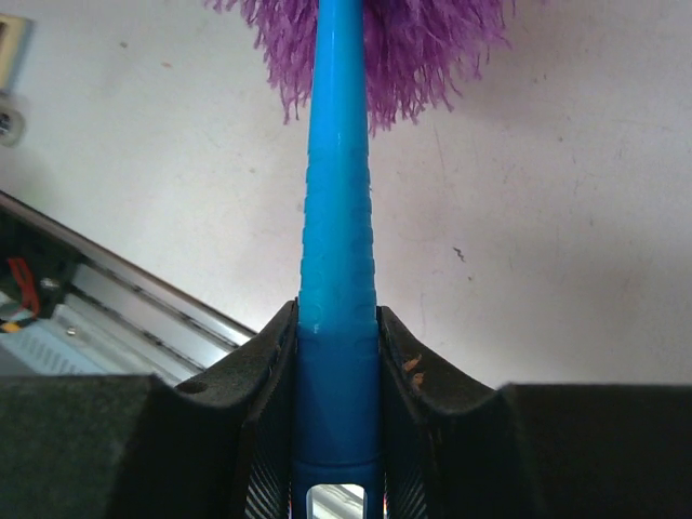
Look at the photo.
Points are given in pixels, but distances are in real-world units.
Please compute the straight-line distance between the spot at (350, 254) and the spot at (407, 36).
0.094 meters
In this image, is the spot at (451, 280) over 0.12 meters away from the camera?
Yes
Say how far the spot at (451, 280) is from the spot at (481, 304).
0.025 meters
